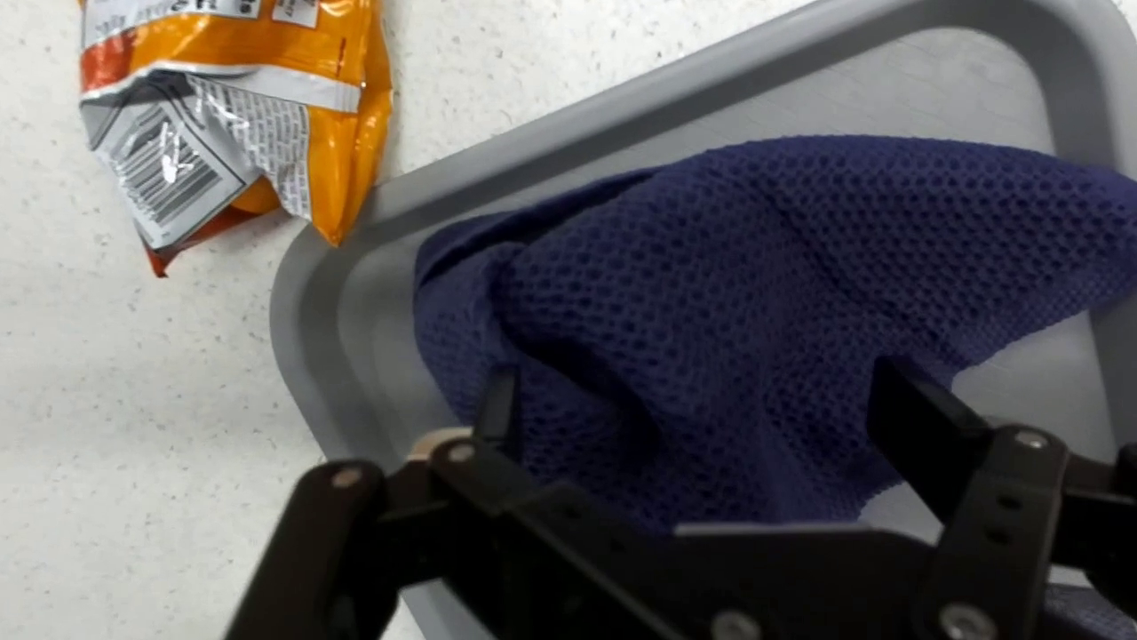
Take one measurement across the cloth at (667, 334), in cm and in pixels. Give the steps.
Actual size ≈ 21.7 cm
Edges: (416, 345), (1067, 319)
Apparent size = √((1067 - 416)² + (345 - 319)²) = 652 px
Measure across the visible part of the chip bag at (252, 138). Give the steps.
Actual size ≈ 9.3 cm
Edges: (88, 138), (385, 138)
Apparent size = 385 - 88 = 297 px
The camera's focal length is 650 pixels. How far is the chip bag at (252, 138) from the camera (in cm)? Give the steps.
Depth = focal length · actual size / apparent size = 650 · 9.3 / 297 = 20.4 cm
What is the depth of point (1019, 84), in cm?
21.0
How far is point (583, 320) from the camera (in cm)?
16.7
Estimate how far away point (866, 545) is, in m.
0.089
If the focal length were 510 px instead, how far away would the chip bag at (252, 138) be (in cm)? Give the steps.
Depth = focal length · actual size / apparent size = 510 · 9.3 / 297 = 16.0 cm
